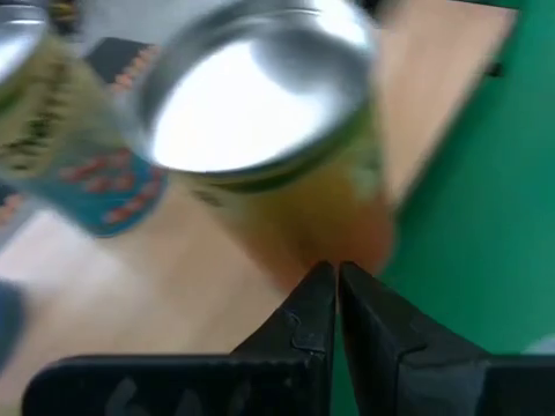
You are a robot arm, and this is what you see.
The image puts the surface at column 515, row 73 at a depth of 0.25 metres.
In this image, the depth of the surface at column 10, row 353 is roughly 0.20 metres.
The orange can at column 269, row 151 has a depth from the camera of 0.09 metres.
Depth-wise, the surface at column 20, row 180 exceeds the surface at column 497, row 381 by 0.14 metres.
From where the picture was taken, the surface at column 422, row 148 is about 0.19 metres away.
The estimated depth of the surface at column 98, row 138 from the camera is 0.18 metres.
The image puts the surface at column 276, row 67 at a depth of 0.10 metres.
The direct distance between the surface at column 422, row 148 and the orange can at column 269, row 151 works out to 0.12 metres.
